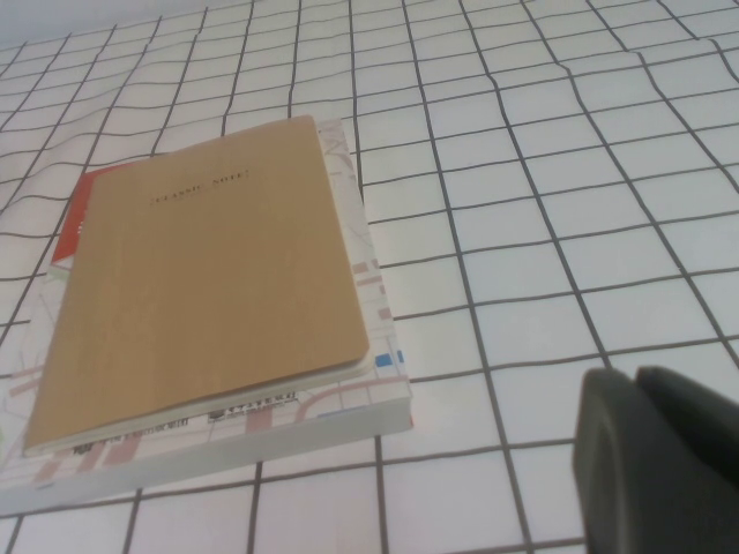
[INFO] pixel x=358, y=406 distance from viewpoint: 10.3 in.
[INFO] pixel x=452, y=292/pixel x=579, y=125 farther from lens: Pixel x=579, y=125.
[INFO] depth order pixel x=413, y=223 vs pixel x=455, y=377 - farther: Pixel x=413, y=223.
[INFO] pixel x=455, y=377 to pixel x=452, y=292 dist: 2.1 in.
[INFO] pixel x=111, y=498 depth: 10.9 in.
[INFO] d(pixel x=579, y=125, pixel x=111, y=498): 12.7 in.
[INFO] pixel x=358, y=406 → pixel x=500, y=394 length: 2.3 in.
